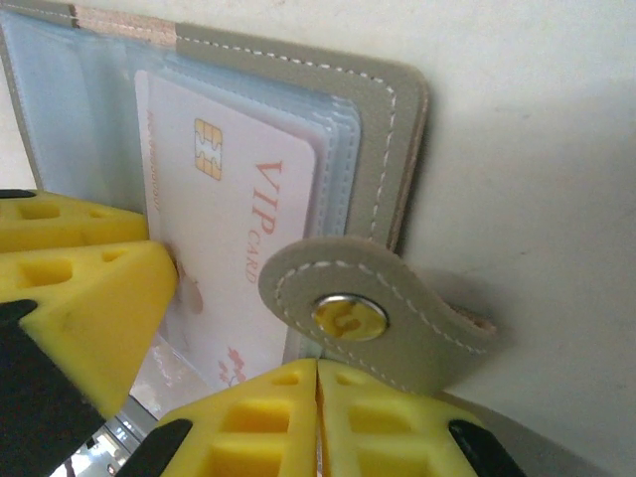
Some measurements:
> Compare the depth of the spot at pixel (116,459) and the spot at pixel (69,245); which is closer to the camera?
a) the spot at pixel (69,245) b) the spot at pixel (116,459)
a
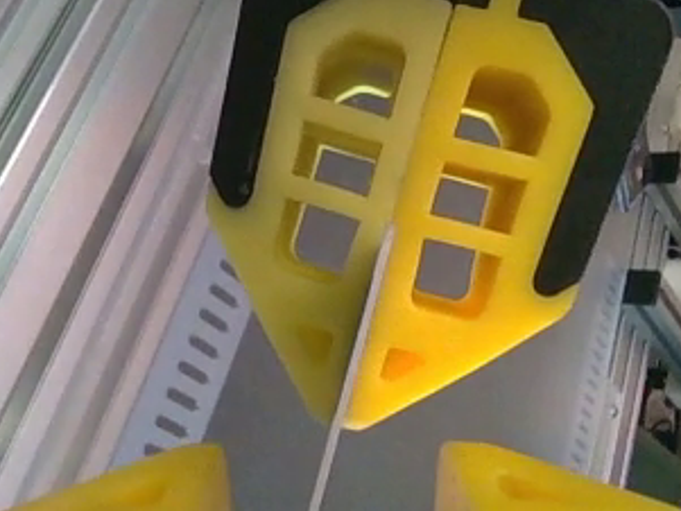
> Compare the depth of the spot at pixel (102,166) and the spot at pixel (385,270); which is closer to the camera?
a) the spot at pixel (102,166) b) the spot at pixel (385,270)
b
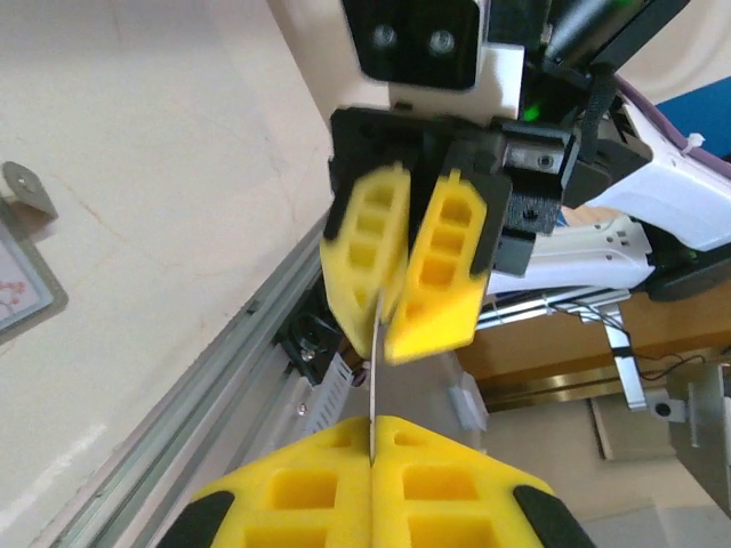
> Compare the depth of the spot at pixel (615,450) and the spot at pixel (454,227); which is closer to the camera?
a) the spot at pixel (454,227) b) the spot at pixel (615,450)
a
